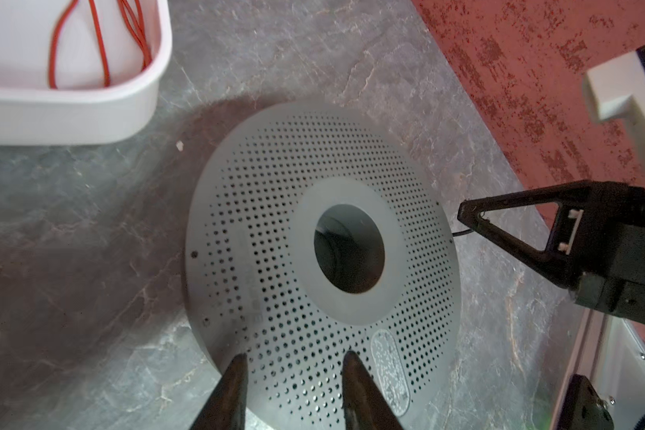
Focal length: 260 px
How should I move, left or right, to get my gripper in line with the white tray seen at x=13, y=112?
Left, I think.
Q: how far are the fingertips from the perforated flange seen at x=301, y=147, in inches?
Looks like 4.8 in.
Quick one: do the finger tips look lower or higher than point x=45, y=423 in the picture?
In the picture, the finger tips appear higher than point x=45, y=423.
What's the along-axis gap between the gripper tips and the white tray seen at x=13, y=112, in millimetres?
73 mm more.
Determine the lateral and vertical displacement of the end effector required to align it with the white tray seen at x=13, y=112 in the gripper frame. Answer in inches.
Shift 5.2 in left and 2.9 in up.
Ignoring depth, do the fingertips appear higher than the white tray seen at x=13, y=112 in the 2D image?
No.
